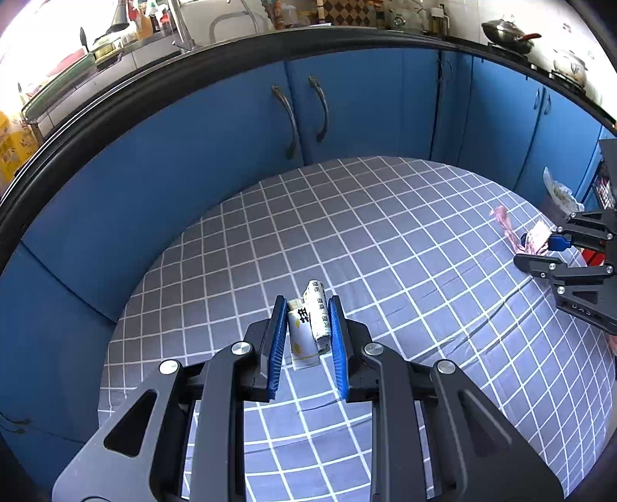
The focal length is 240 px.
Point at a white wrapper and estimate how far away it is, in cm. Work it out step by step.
Position in the image: (316, 304)
Edge pixels: (311, 280), (323, 353)
Apparent span = √((323 − 311)² + (353 − 280)²) = 74 px
Actual span ≈ 3.6 cm
Distance from the camera = focal length × actual span / apparent span = 240 × 3.6 / 74 = 11.7 cm
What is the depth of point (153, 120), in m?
0.169
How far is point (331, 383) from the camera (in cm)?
14.2
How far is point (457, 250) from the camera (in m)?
0.192
